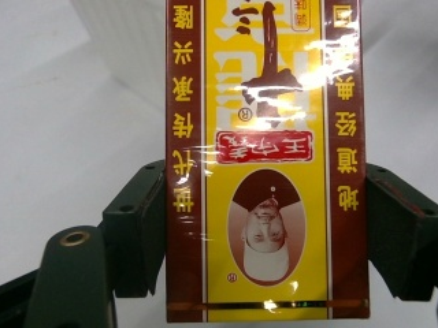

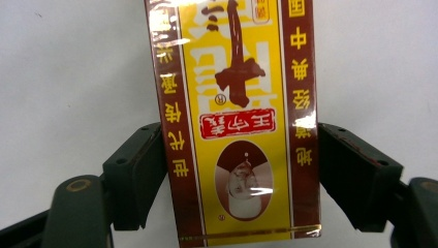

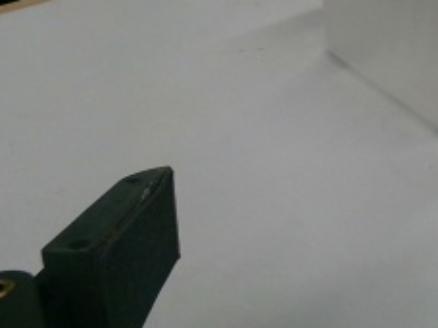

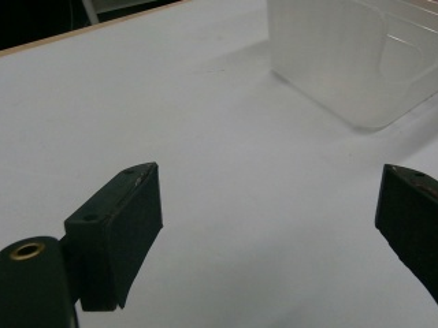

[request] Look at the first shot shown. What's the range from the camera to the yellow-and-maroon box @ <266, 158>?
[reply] Roughly 78 mm.
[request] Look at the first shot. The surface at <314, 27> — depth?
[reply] The surface at <314, 27> sits about 78 mm away.
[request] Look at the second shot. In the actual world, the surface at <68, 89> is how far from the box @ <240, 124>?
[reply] 86 mm
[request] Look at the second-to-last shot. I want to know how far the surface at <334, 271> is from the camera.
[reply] About 178 mm.
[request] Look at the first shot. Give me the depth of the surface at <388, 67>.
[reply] That's 245 mm.
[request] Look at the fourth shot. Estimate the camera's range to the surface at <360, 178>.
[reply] Somewhere near 196 mm.
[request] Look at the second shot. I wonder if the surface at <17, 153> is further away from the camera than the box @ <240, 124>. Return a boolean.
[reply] True
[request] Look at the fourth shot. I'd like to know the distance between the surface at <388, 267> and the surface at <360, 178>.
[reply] Roughly 62 mm.
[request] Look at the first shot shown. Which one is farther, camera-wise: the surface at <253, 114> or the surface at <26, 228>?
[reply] The surface at <26, 228> is farther.
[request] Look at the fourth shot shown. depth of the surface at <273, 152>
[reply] Its depth is about 219 mm.
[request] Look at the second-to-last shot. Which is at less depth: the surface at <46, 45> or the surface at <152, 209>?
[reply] The surface at <152, 209> is closer.
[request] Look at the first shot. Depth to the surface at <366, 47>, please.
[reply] The surface at <366, 47> sits about 262 mm away.
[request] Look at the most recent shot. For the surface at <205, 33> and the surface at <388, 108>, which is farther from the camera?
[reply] the surface at <205, 33>
